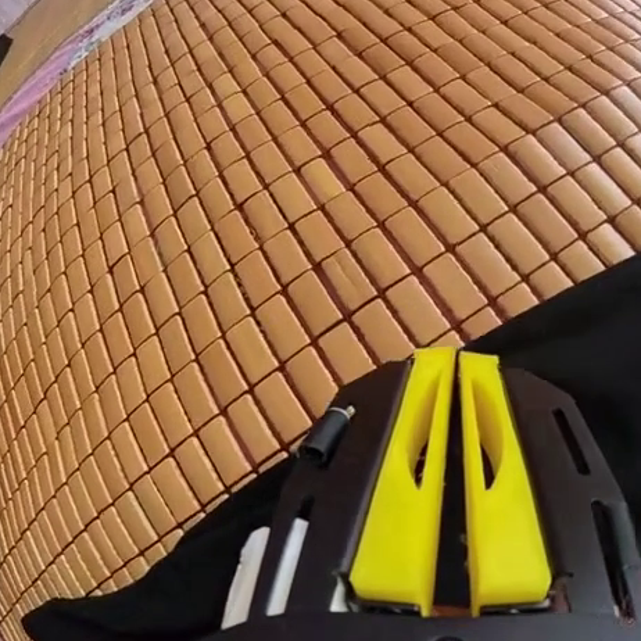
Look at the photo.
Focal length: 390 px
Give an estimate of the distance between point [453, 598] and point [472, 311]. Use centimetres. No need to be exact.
roughly 17 centimetres
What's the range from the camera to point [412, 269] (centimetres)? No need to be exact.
roughly 24 centimetres
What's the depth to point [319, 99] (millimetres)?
roughly 316 millimetres
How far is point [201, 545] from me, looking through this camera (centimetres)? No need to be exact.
roughly 23 centimetres
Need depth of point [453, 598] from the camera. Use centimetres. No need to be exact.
roughly 18 centimetres
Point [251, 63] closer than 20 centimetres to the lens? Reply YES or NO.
NO
